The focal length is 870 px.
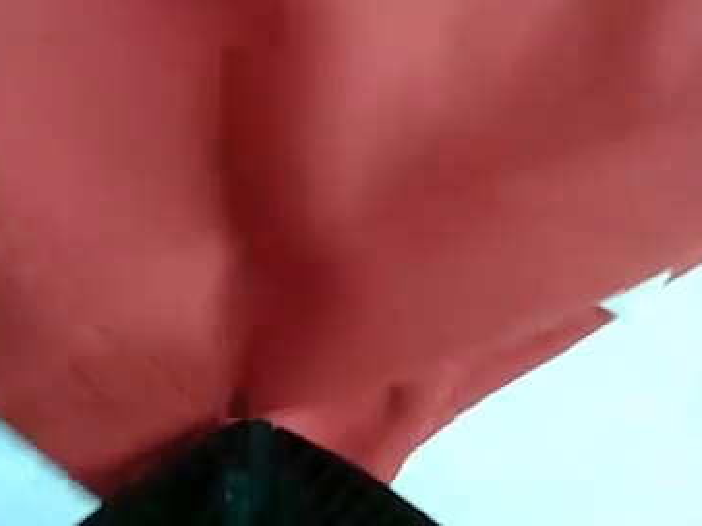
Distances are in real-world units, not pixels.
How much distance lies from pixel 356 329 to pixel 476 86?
0.124 ft

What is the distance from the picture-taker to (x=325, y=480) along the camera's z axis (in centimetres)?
11.7

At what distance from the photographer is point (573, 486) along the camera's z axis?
16.0 cm

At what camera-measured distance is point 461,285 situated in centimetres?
12.6

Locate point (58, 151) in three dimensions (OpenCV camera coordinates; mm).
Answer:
(-38, -14, 114)

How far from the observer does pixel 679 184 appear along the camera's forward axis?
0.424 feet

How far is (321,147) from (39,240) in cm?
4.0

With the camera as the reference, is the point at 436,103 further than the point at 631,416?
No

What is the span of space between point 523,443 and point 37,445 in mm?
81

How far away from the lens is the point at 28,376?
124 mm

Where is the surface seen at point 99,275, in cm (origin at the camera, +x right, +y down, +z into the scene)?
(-3.5, 0.2, 12.0)

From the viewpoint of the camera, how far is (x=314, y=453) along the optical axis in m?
0.124

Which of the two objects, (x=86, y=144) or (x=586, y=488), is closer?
(x=86, y=144)

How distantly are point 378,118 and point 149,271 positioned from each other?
0.124ft

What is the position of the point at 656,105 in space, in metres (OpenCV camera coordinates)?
(0.042, -0.022, 0.125)

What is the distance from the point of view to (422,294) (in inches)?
4.98

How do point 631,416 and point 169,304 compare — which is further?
point 631,416

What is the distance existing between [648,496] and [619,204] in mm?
67

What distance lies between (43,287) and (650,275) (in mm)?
88

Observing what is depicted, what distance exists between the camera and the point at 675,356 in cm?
14.8

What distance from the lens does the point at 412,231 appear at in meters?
0.127
